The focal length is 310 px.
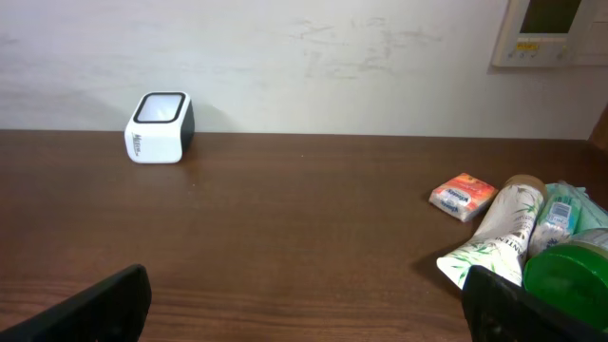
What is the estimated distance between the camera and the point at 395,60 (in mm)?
568

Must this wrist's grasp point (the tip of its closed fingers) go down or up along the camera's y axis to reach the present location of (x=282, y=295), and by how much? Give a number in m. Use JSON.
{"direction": "down", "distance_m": 0.085}

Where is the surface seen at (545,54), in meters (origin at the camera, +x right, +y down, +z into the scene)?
(0.447, -0.211, 0.558)

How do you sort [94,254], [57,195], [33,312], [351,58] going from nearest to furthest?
[33,312]
[94,254]
[57,195]
[351,58]

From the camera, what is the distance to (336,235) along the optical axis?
36.7 cm

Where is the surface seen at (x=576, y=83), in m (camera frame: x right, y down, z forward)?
(0.524, -0.165, 0.582)

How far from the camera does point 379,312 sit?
277 millimetres

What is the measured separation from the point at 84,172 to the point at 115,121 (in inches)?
7.10

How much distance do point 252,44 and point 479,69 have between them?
425mm

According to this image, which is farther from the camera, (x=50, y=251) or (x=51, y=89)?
(x=51, y=89)

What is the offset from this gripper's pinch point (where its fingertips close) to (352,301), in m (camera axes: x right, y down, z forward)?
(0.049, 0.088, 0.192)

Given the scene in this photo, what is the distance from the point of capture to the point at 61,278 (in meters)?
0.306

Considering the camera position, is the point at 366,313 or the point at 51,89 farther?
the point at 51,89

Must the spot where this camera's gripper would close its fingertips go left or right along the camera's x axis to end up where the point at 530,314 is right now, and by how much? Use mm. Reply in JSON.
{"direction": "right", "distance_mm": 50}

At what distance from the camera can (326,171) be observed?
1.643 ft

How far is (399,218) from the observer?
395mm

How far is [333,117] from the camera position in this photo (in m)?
0.621

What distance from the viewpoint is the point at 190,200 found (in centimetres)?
42.4

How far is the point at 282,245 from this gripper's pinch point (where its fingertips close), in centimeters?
26.2

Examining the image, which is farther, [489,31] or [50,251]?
[489,31]

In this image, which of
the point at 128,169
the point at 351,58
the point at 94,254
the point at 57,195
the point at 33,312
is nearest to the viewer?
the point at 33,312

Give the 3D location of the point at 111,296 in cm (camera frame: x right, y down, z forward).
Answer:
(-4.9, 3.3, 7.8)

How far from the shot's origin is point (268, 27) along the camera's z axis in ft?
1.789

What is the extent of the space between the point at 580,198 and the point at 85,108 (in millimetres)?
824

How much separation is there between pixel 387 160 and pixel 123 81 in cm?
52.1

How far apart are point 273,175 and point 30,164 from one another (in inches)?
16.05

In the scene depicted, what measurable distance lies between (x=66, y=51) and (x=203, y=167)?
358 mm
